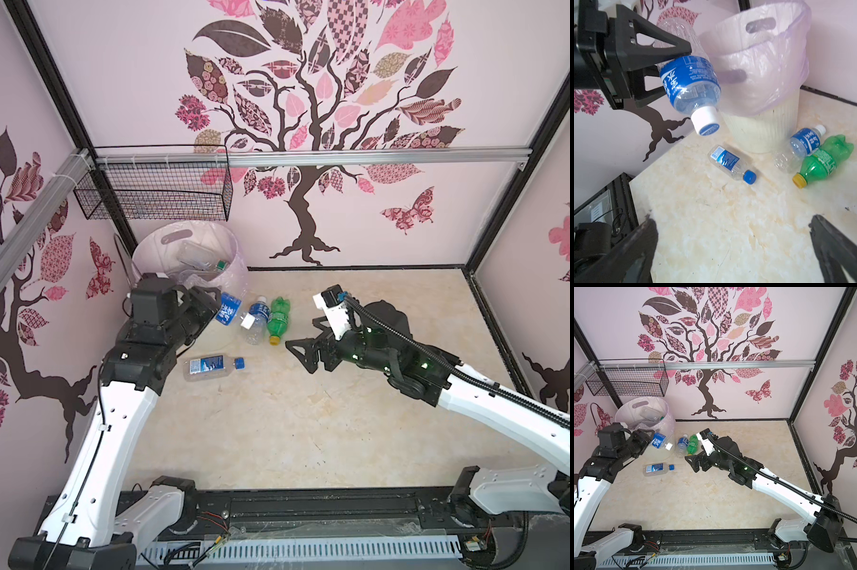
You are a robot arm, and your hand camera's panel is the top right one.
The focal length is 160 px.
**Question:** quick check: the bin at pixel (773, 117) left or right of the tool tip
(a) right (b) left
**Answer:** a

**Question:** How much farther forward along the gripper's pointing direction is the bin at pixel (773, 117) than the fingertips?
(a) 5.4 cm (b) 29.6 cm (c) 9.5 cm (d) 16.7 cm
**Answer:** b

